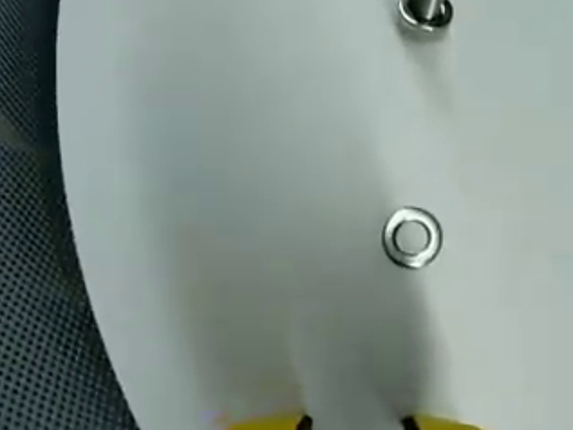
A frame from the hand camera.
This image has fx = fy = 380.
Prompt: Estimate the real-world distance between the spot at pixel 181,212 and the spot at pixel 76,60. No need to be exact.
Response: Around 10 cm

Prompt: The spot at pixel 76,60 — depth? No need to be exact.
Response: Around 15 cm

Prompt: What's the depth of the spot at pixel 494,421 in this frame? No need to be exact.
Response: Around 11 cm

Prompt: Please tell me the depth of the spot at pixel 353,31 as seen from the camera. No need to be exact.
Response: Around 13 cm

Prompt: Determine the distance from the spot at pixel 324,190 to the spot at pixel 353,31. No need to be exact.
Response: Around 6 cm

Prompt: Guess how far the spot at pixel 281,353 is from the lens. No need to be exact.
Response: Around 12 cm

Prompt: How far is the spot at pixel 324,190 from where the picture was taken? No need to be exact.
Response: Around 13 cm

Prompt: Measure how far the spot at pixel 281,353 and the spot at pixel 494,421 are from each other. No need to be exact.
Response: Around 8 cm

